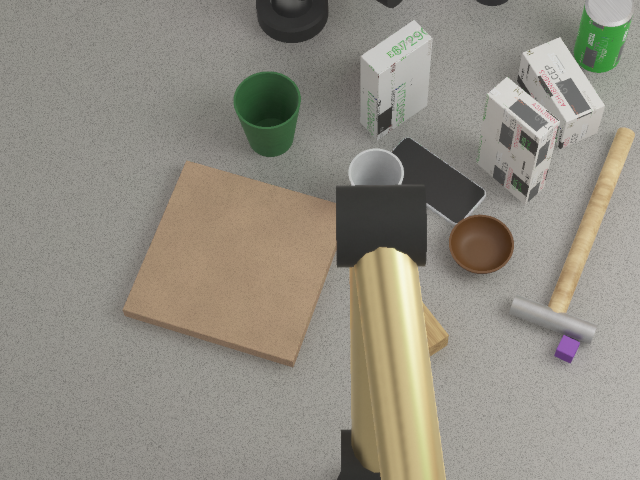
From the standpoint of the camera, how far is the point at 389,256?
1.33 meters

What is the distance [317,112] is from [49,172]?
1.242 feet

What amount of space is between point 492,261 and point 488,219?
56 mm

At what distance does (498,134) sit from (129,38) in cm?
56.8

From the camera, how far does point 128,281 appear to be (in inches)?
75.43

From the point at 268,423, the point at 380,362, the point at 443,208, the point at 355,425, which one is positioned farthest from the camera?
the point at 443,208

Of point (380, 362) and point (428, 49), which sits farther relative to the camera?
point (428, 49)

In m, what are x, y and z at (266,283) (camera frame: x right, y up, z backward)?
(-0.069, -0.056, -1.887)

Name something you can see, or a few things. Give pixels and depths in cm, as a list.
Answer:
- hammer (579, 253): 189.1 cm

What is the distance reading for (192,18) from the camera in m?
2.10

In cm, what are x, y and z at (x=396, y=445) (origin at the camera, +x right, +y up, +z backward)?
(6.9, -18.5, -130.6)

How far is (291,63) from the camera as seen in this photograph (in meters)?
2.06

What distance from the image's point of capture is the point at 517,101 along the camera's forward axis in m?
1.82

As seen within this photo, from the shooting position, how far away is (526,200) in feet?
6.37

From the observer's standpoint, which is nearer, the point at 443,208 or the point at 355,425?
the point at 355,425

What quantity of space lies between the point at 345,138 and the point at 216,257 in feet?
0.84

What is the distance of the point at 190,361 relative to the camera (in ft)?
6.12

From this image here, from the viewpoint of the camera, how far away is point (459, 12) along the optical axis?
2093mm
